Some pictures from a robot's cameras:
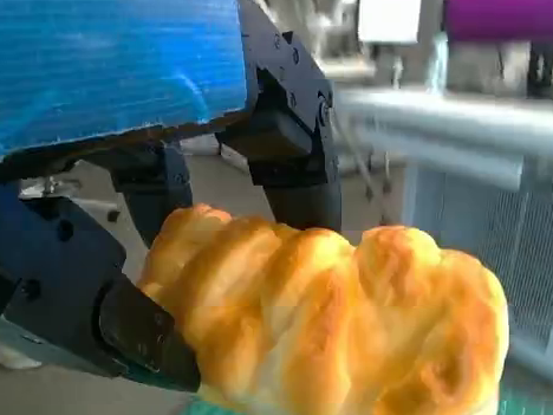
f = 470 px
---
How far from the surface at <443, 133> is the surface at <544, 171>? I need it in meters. 0.24 metres
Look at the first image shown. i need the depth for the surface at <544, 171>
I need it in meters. 1.01 metres
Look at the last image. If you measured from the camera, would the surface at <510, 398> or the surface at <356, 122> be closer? the surface at <510, 398>
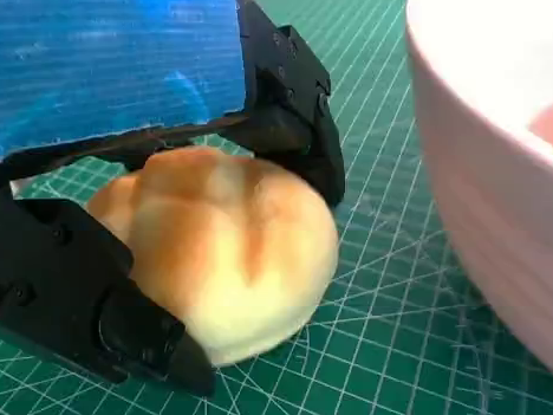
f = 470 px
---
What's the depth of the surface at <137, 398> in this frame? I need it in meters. 0.14 metres
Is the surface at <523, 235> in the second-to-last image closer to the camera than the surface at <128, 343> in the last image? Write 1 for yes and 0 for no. 0
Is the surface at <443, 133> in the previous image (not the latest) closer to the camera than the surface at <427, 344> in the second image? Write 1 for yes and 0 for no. 0
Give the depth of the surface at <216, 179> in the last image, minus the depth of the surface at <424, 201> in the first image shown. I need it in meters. -1.58 metres
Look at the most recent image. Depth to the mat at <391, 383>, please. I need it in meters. 0.14 metres
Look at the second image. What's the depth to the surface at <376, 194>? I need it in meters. 0.20 metres
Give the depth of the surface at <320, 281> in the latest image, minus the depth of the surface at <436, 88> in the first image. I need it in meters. -1.37 metres
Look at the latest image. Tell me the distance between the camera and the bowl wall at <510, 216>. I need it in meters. 0.08 metres
